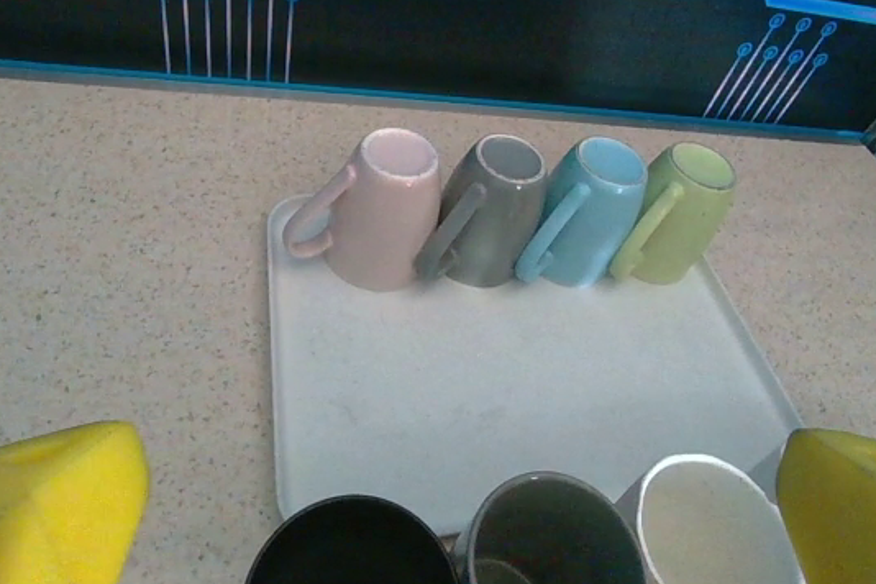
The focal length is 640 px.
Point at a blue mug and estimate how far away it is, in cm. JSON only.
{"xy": [594, 194], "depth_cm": 46.4}
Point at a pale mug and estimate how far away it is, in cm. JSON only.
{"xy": [689, 194], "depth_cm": 48.9}
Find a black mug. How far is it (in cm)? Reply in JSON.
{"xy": [350, 560], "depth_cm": 30.9}
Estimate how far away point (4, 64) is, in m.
0.560
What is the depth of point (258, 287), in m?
0.456
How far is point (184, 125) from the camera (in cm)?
55.0
